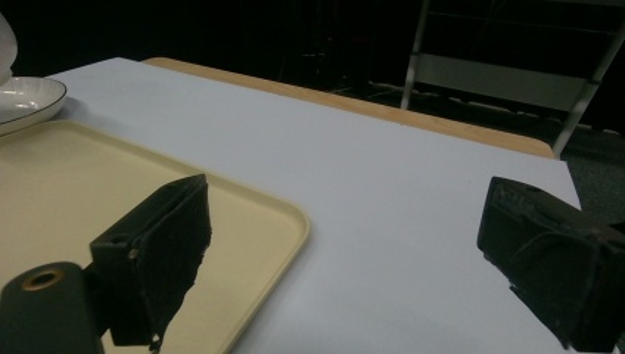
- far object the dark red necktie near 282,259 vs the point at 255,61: no dark red necktie visible
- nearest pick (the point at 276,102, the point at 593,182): the point at 276,102
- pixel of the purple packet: purple packet not found
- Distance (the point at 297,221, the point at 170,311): 21.3 cm
